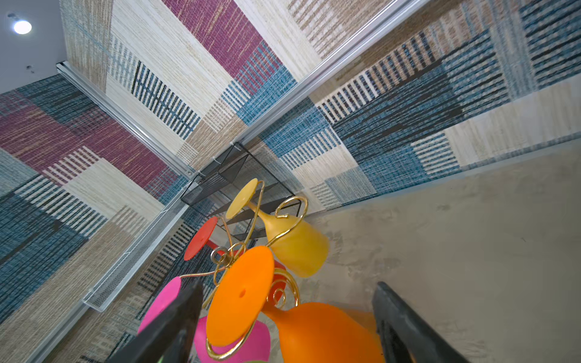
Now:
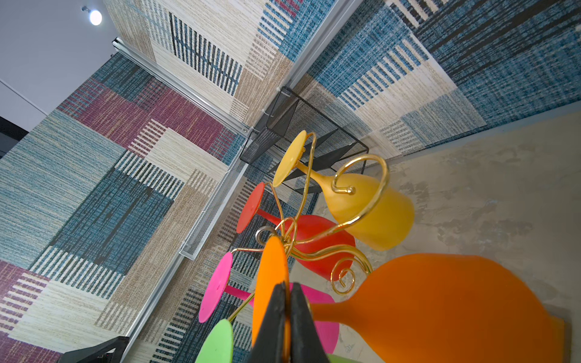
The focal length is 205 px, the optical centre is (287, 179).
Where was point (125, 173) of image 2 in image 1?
[28, 201]
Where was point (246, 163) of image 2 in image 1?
[186, 205]
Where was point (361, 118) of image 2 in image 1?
[296, 177]
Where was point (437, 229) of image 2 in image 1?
[347, 268]
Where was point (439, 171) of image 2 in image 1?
[349, 223]
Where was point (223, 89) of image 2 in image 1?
[176, 132]
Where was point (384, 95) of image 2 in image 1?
[313, 162]
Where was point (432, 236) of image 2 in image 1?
[344, 274]
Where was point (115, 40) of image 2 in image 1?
[61, 63]
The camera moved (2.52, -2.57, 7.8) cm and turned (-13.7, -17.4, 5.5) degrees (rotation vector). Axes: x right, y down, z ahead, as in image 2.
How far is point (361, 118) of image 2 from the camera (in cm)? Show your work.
Same point in image 1: (296, 177)
Lens distortion: small
Without the rotation = (296, 177) rotated by (13.7, 17.4, -5.5) degrees = (360, 121)
Parallax in y = 121 − 118 = 3 px, too small to triangulate
Depth ≈ 58.0 cm
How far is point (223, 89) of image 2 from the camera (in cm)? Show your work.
Same point in image 1: (176, 132)
Lens distortion: small, but non-square pixels can throw off triangulation
Depth ≈ 71.8 cm
